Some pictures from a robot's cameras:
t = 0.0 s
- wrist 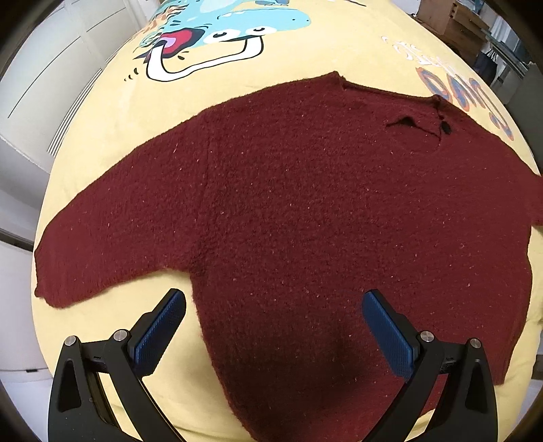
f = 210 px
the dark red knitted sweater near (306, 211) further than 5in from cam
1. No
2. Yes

2.

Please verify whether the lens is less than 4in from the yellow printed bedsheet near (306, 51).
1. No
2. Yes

1.

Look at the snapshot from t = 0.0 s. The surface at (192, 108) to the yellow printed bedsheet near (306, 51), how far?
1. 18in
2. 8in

2.

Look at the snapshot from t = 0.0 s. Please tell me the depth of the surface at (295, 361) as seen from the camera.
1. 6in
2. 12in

1.

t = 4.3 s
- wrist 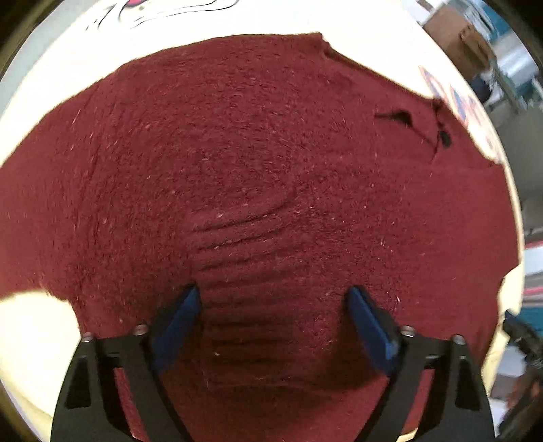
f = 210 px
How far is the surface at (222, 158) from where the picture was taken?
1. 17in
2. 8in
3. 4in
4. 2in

3.

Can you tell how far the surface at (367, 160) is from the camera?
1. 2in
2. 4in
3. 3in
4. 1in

2.

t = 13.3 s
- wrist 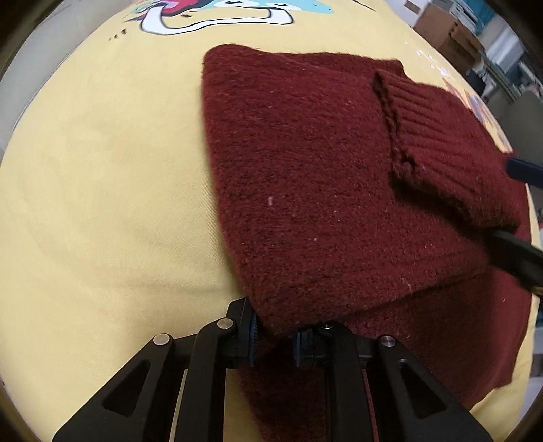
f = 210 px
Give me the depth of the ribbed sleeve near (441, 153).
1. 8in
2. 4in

2.

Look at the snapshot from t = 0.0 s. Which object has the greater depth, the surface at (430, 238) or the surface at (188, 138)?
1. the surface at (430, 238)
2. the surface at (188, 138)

2.

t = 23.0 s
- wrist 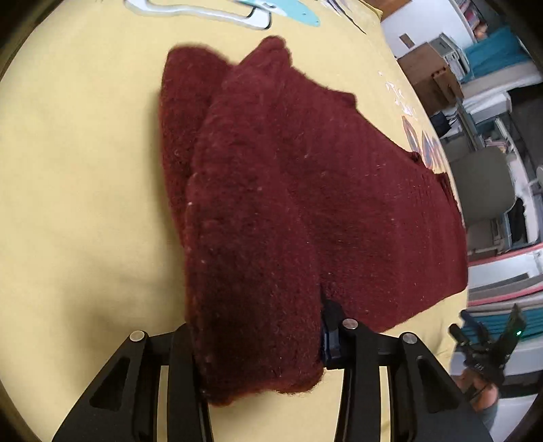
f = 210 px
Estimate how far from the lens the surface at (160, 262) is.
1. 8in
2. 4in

2.

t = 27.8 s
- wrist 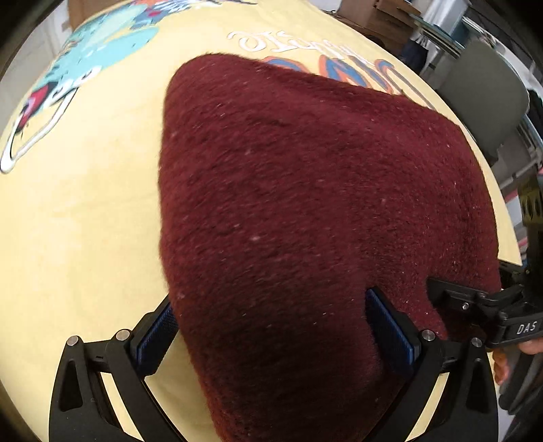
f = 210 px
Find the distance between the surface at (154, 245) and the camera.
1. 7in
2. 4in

2.

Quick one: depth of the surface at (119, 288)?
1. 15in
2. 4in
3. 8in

2.

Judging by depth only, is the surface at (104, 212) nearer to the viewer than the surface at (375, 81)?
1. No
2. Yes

2.

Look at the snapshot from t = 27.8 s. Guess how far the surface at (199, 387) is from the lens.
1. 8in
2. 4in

2.

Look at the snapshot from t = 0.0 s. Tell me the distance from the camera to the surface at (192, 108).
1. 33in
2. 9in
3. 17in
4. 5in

2.

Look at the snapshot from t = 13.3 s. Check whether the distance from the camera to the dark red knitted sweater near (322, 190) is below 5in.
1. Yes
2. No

1.

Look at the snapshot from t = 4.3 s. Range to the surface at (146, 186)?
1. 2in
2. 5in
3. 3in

3.

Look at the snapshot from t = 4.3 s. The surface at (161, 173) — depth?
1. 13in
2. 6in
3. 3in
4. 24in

3.

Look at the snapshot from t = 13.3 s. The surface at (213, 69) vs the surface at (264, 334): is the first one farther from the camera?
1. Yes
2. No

1.

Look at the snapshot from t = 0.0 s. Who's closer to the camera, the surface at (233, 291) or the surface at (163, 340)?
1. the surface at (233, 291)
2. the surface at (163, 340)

2.

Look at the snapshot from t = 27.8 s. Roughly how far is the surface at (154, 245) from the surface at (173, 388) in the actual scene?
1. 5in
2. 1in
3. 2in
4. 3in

4.

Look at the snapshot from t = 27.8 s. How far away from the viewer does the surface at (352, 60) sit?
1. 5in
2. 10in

2.

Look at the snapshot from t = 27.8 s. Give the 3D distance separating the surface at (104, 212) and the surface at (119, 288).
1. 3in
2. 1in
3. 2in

3.

